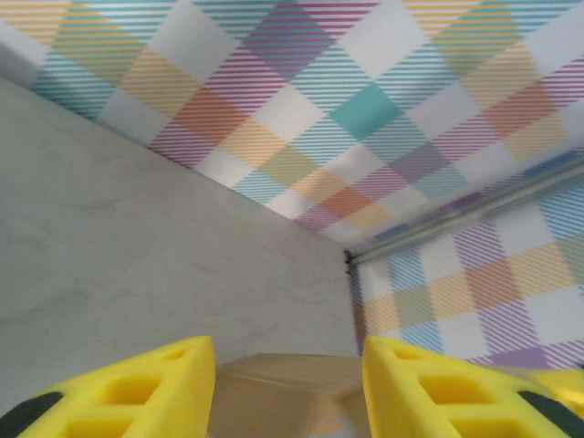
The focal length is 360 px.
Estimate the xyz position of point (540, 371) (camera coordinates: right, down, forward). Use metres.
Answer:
(0.175, 0.105, 0.244)

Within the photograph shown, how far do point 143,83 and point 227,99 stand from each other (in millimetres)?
120

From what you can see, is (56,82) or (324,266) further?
(324,266)

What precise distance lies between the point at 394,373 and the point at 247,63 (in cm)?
49.1

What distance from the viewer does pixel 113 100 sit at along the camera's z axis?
530mm

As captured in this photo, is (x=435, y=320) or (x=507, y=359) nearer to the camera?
(x=507, y=359)

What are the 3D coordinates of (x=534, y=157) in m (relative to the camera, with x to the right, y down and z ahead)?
(0.468, -0.119, 0.671)

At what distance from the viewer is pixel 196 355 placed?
0.255ft

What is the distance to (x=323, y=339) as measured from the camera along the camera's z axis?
2.417ft

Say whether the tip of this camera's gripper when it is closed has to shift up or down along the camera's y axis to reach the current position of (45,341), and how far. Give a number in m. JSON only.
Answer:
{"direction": "down", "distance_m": 0.101}

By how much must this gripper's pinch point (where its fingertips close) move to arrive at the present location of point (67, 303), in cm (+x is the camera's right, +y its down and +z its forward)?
(-26.5, 6.5, 33.5)

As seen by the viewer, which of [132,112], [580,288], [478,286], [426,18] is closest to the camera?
[426,18]

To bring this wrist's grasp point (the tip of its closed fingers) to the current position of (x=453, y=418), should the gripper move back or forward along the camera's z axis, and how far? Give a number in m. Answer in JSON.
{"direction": "back", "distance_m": 0.035}

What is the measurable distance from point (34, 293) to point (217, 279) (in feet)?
0.863

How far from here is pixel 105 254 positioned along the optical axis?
484 millimetres

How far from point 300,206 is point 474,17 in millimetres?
455

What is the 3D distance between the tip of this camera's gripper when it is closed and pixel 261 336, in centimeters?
55.7

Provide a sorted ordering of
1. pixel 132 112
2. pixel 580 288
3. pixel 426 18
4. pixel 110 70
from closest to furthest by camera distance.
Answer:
pixel 426 18
pixel 110 70
pixel 132 112
pixel 580 288

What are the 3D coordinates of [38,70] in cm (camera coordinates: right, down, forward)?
(-33.9, -20.4, 48.5)

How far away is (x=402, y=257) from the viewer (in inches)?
35.15

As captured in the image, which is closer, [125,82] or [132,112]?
[125,82]

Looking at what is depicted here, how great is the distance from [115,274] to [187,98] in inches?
10.76

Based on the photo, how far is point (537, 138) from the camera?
2.062ft

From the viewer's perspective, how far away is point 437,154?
25.87 inches

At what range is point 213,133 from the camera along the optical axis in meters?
0.595

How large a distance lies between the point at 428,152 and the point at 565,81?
0.709 feet

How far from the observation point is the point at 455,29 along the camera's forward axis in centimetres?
45.6
